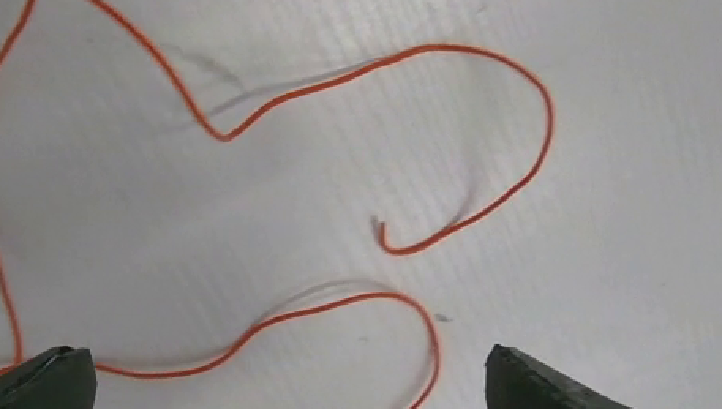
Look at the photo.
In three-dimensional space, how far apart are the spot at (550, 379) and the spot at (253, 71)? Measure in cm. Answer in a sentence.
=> That's roughly 12.7 cm.
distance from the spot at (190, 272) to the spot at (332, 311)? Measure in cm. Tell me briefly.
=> Roughly 5.0 cm in a straight line.
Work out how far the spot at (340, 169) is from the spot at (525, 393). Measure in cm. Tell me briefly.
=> approx 11.1 cm
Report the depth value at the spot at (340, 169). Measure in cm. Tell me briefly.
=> 22.0 cm, roughly.
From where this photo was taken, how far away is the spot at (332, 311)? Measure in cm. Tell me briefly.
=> 23.2 cm or so.
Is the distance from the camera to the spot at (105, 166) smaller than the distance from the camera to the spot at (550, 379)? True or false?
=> False
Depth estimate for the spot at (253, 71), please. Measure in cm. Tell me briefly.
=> 20.4 cm or so.
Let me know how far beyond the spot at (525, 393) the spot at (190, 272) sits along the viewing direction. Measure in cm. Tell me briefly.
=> Just about 8.9 cm.
